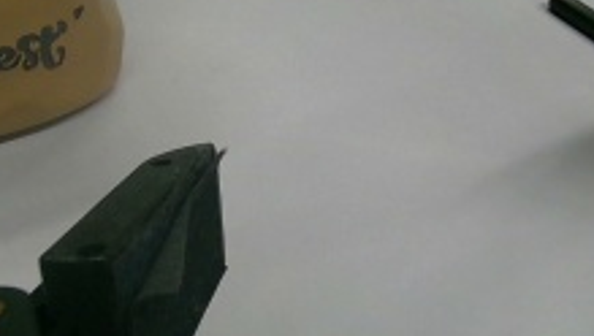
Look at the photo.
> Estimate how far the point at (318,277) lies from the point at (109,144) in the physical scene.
Close to 76 millimetres.
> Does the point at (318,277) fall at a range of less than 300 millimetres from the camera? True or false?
true
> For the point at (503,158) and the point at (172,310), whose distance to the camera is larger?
The point at (503,158) sits farther back.
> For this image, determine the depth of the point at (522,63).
The point at (522,63) sits about 265 millimetres away.
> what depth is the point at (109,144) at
Close to 187 millimetres.
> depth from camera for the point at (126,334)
Somewhere near 69 millimetres.
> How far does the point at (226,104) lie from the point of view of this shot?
Roughly 209 millimetres.
